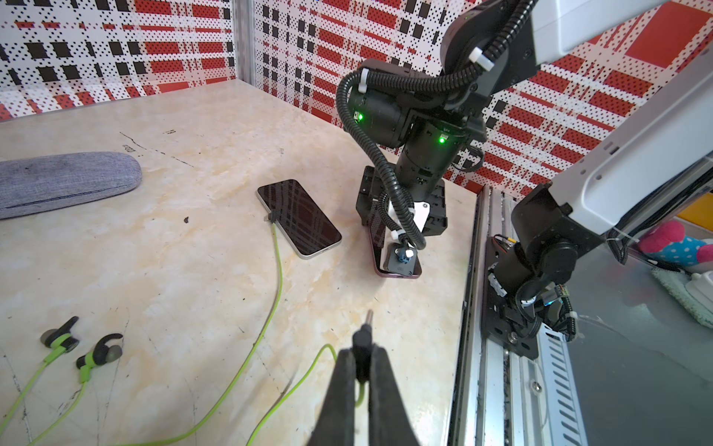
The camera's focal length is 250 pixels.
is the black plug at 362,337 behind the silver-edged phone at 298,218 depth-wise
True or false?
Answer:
False.
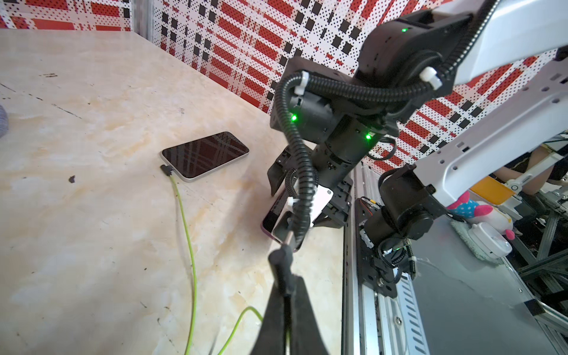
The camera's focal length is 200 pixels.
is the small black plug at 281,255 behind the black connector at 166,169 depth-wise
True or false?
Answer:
False.
